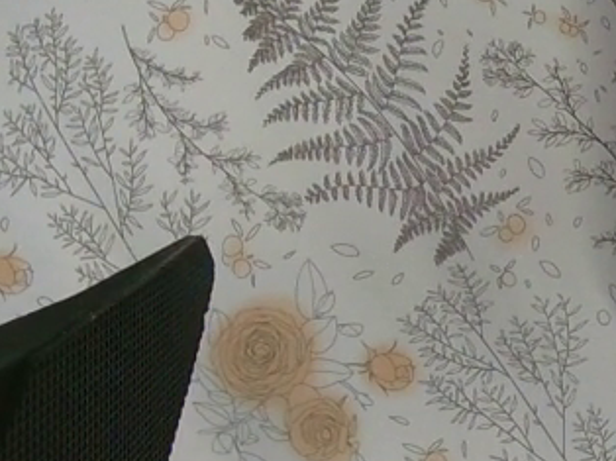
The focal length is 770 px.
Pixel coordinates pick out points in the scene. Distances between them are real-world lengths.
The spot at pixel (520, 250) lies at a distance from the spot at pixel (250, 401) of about 5 in.
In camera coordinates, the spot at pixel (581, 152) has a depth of 13 in.
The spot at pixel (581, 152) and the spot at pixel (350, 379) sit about 6 in from each other.
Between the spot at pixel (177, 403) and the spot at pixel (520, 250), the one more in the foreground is the spot at pixel (177, 403).
